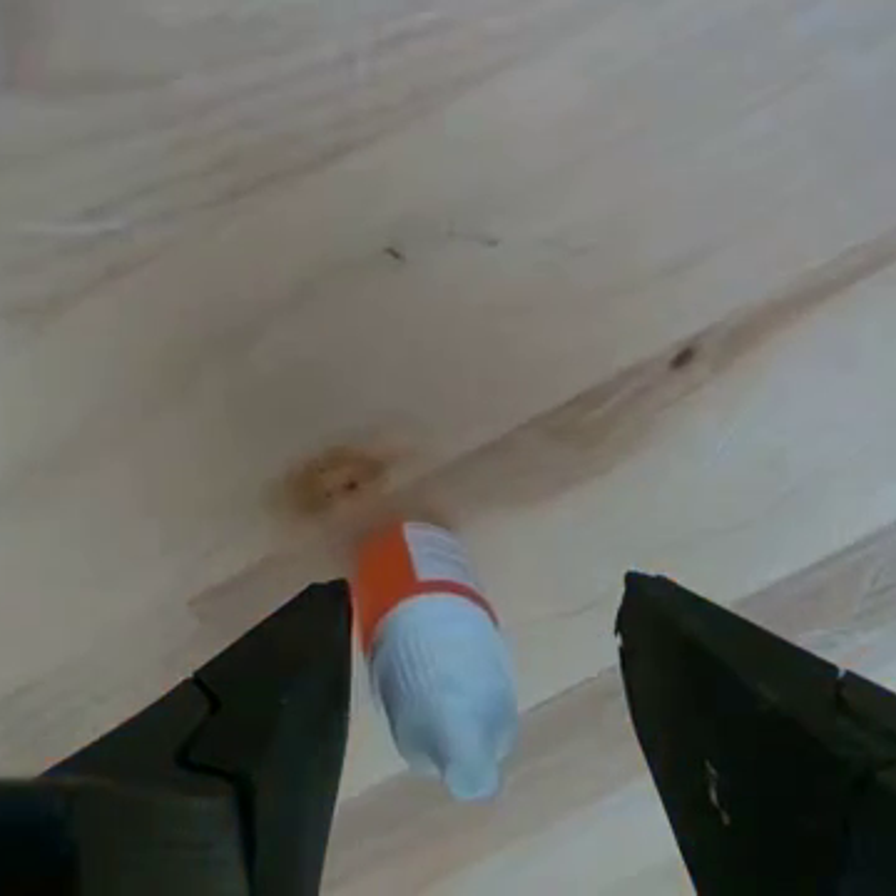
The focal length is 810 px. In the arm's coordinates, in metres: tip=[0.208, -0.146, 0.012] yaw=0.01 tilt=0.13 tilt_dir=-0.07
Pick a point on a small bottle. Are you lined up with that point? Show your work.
Small bottle: at (431, 670)
Where the gripper would land: (479, 596)
Gap right in the image ≈ -0.010 m
Gap up in the image ≈ 0.001 m
Image right, in the arm's axes = (cos(yaw), sin(yaw)) = (cos(0.01), sin(0.01)) = (1.000, 0.010)
Image up, in the arm's axes = (-sin(yaw), cos(yaw)) = (-0.010, 1.000)
Move = gap right × image right + gap up × image up = -0.010 × (1.000, 0.010) + 0.001 × (-0.010, 1.000) = (-0.010, 0.001) m
Target = tip + move = (0.208, -0.146) + (-0.010, 0.001) = (0.198, -0.145) m
Distance to move = √((-0.010)² + 0.001²) = 0.010 m
Lined up (within 0.02 m)? 0.010 < 0.02, so yes
